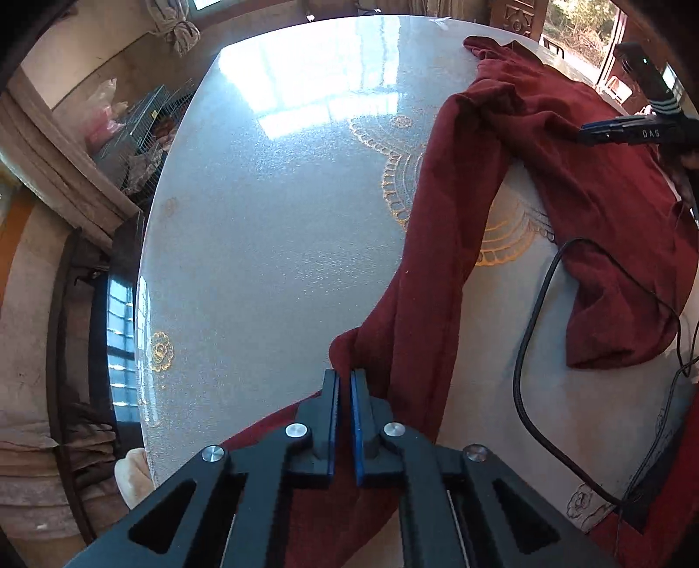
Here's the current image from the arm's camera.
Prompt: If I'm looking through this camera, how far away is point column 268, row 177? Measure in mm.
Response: It's about 190mm away.

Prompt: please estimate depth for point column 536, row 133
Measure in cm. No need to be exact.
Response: Depth: 14cm.

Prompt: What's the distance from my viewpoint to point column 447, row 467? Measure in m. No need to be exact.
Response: About 0.06m from the camera.

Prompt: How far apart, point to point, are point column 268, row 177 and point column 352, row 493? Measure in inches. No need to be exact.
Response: roughly 9in

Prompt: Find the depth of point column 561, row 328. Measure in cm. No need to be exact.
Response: About 12cm.

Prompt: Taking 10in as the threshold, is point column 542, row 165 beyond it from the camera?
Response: No.

